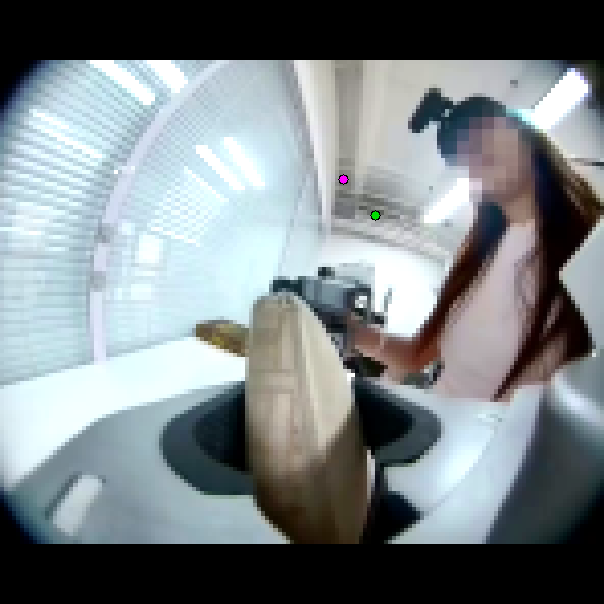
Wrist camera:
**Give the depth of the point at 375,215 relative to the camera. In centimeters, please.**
291 centimeters

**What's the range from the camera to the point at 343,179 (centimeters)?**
268 centimeters

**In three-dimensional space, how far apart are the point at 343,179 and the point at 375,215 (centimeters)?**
101 centimeters

